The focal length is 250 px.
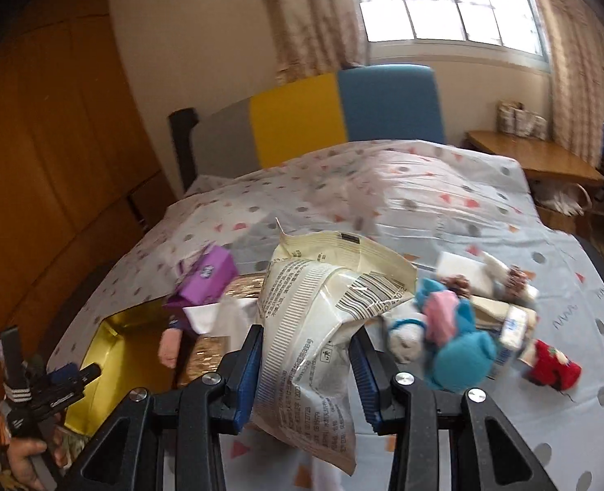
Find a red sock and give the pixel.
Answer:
(553, 370)

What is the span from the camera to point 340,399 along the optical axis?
9.5cm

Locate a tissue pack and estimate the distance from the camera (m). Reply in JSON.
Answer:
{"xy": [512, 329], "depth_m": 0.176}

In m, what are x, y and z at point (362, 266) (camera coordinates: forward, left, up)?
(0.117, -0.029, -0.010)

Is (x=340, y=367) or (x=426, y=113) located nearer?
(x=340, y=367)

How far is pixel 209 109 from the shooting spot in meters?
1.20

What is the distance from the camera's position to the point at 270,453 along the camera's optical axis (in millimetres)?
205

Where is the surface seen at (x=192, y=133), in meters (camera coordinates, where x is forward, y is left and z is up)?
(1.107, 0.556, 0.578)

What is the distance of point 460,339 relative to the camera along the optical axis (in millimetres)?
208

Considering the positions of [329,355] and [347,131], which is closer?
[329,355]

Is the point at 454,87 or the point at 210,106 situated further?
the point at 210,106

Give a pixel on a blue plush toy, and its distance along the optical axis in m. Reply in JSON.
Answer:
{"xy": [459, 353], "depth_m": 0.197}

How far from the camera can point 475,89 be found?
2.686ft

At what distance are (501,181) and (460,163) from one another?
0.437 feet

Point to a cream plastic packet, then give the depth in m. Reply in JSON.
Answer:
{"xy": [312, 317], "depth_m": 0.097}

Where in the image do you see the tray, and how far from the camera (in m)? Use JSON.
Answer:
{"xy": [107, 333], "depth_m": 0.412}

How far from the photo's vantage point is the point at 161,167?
1.49 m

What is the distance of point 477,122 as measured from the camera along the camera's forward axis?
90.4 centimetres

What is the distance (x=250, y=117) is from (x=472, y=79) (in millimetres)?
1069

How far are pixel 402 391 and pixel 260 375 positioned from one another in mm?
61

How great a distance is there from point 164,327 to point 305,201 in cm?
52.1

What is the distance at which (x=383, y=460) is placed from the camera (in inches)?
6.78
